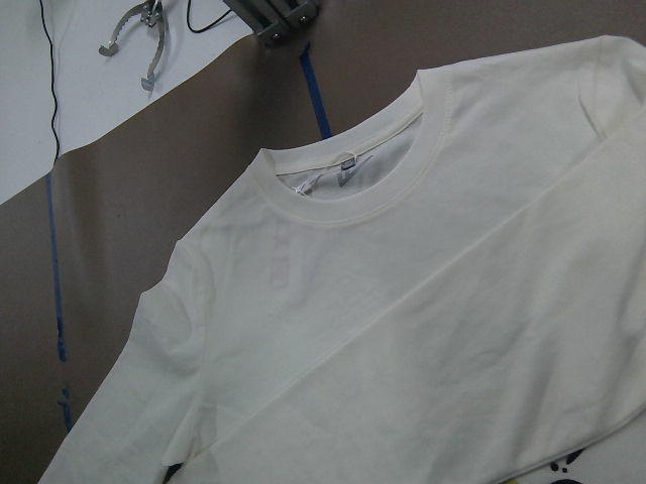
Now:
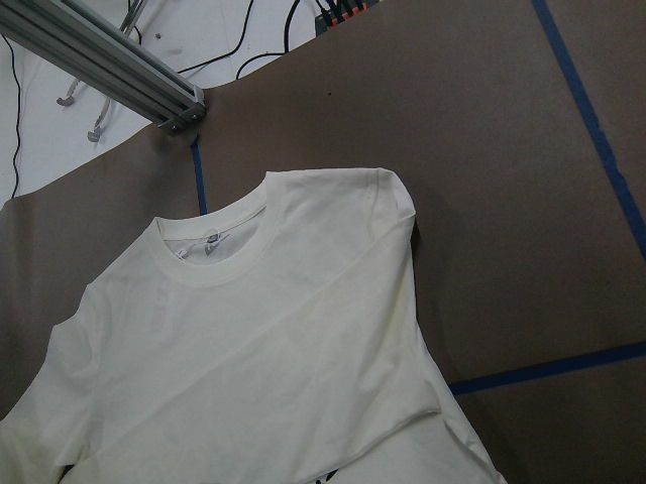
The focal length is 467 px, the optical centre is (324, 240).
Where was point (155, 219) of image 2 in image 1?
[262, 151]
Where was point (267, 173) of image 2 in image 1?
[420, 72]
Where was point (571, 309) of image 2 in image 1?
out of view
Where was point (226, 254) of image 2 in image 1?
[369, 182]
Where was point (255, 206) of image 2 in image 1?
[404, 116]
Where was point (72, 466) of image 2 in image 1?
[180, 465]
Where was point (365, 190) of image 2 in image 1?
[577, 71]
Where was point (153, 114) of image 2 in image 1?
[255, 16]
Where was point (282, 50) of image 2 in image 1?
out of view
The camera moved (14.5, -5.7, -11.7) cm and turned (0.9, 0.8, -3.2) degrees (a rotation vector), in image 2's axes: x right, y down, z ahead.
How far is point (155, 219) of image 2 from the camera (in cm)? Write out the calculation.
Same point in image 1: (262, 151)
Lens distortion: small
With the camera's turn undone = (262, 151) rotated by (-0.9, -0.8, 3.2) degrees = (260, 155)
Disparity in x = 260 − 155 = 105 px
Pixels from centre = 260 − 324 = -64 px
Depth = (focal length × move right − pixels from centre × move ahead) / disparity = (467 × 14.5 − (-64) × (-11.7)) / 105 = (6771.5 − 748.8) / 105 = 6022.7 / 105 = 57.4 cm
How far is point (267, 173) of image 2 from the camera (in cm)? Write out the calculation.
Same point in image 1: (420, 72)
Lens distortion: small
With the camera's turn undone = (420, 72) rotated by (-0.9, -0.8, 3.2) degrees = (422, 86)
Disparity in x = 422 − 267 = 155 px
Pixels from centre = 422 − 324 = 98 px
Depth = (focal length × move right − pixels from centre × move ahead) / disparity = (467 × 14.5 − 98 × (-11.7)) / 155 = (6771.5 − (-1146.6)) / 155 = 7918.1 / 155 = 51.1 cm
